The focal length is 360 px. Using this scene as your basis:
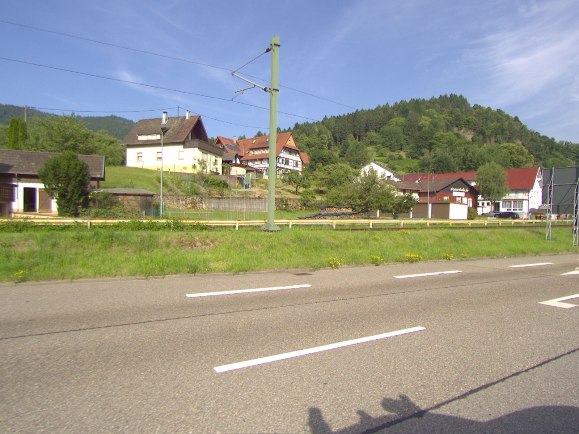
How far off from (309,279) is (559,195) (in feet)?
75.2

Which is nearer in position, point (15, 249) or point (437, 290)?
point (437, 290)

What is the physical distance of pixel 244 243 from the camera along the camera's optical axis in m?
11.7

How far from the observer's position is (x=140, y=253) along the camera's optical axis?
9099 millimetres

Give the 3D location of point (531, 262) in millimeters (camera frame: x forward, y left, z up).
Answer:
(12948, -8534, -1533)

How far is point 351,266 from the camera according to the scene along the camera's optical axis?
10558 millimetres

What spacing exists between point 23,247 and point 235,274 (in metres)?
5.09

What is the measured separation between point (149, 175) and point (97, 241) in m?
36.4

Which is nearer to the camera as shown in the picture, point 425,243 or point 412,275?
point 412,275

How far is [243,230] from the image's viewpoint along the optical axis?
12299 millimetres

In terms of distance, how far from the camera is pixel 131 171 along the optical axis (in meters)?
42.8

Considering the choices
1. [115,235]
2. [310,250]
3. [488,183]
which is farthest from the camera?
[488,183]

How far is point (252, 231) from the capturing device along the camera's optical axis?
12.4 meters

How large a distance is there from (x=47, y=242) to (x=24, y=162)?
26.6 metres

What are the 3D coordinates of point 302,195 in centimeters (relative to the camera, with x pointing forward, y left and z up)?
(5235, -186, 298)

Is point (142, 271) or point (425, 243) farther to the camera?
point (425, 243)

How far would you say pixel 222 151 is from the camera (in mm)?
71306

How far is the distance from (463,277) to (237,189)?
41.2 metres

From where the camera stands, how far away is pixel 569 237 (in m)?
24.1

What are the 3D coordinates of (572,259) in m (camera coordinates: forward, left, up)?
(14.39, -11.02, -1.59)

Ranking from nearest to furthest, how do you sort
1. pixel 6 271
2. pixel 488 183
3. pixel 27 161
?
pixel 6 271
pixel 27 161
pixel 488 183

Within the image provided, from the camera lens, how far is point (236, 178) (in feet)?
173

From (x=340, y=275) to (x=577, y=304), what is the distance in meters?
4.35
